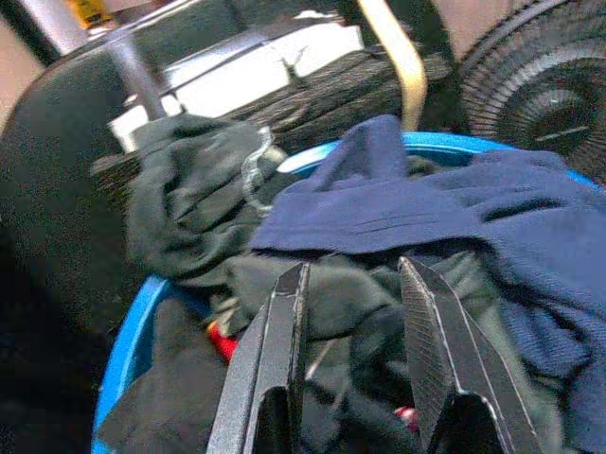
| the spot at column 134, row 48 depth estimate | 27cm |
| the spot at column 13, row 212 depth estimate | 29cm |
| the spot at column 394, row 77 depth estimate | 27cm |
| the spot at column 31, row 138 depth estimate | 28cm |
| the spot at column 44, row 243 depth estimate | 30cm |
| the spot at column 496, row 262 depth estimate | 14cm |
